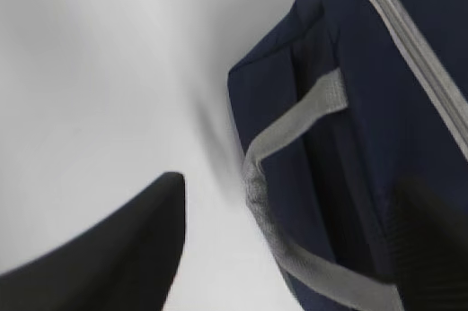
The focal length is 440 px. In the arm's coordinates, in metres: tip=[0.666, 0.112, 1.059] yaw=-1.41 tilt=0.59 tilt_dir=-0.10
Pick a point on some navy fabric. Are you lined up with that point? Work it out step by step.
Navy fabric: at (400, 134)
Going straight down, the gripper lands at: (233, 195)
Error right in the image ≈ 0.058 m
Error up in the image ≈ 0.031 m
Image right, in the arm's axes = (cos(yaw), sin(yaw)) = (cos(-1.41), sin(-1.41)) = (0.160, -0.987)
Image up, in the arm's axes = (-sin(yaw), cos(yaw)) = (0.987, 0.160)
Move = error right × image right + error up × image up = 0.058 × (0.160, -0.987) + 0.031 × (0.987, 0.160) = (0.040, -0.052) m
Target = tip + move = (0.666, 0.112) + (0.040, -0.052) = (0.706, 0.060) m
Distance to move = √(0.040² + (-0.052)²) = 0.066 m
Lined up (within 0.02 m)? 0.066 ≥ 0.02, so no
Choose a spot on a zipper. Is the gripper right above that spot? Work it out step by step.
Zipper: at (461, 121)
Going straight down, the gripper lands at: (233, 195)
Error right in the image ≈ 0.085 m
Error up in the image ≈ 0.038 m
Image right, in the arm's axes = (cos(yaw), sin(yaw)) = (cos(-1.41), sin(-1.41)) = (0.160, -0.987)
Image up, in the arm's axes = (-sin(yaw), cos(yaw)) = (0.987, 0.160)
Move = error right × image right + error up × image up = 0.085 × (0.160, -0.987) + 0.038 × (0.987, 0.160) = (0.051, -0.078) m
Target = tip + move = (0.666, 0.112) + (0.051, -0.078) = (0.717, 0.034) m
Distance to move = √(0.051² + (-0.078)²) = 0.093 m
Lined up (within 0.02 m)? 0.093 ≥ 0.02, so no
